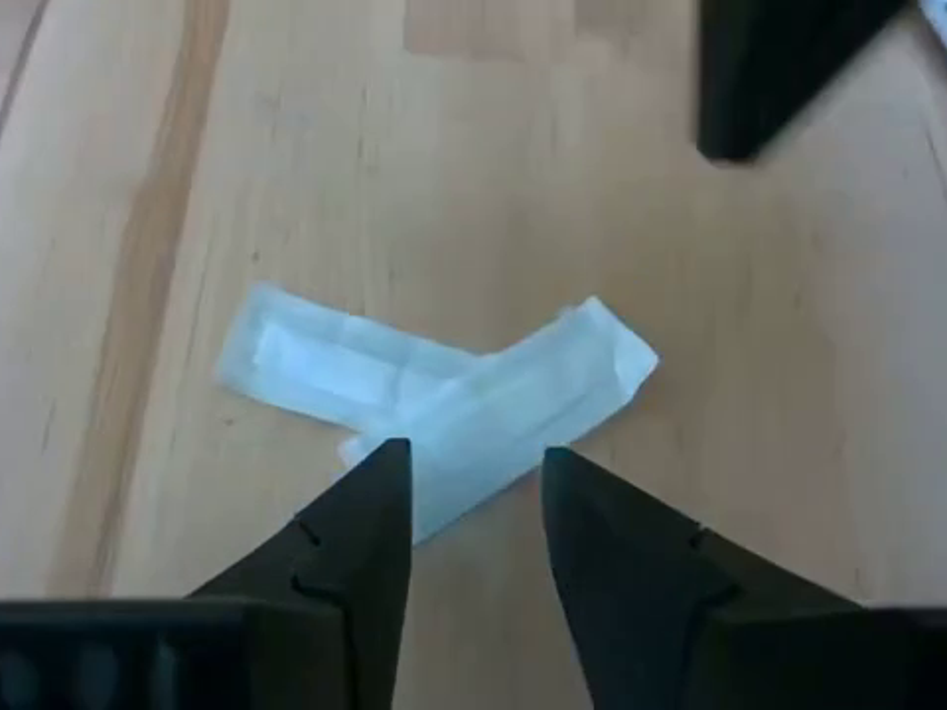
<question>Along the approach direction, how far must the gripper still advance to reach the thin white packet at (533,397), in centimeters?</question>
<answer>1.7 centimeters</answer>
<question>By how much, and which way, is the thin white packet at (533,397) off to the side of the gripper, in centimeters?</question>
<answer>Right: 1.2 centimeters</answer>
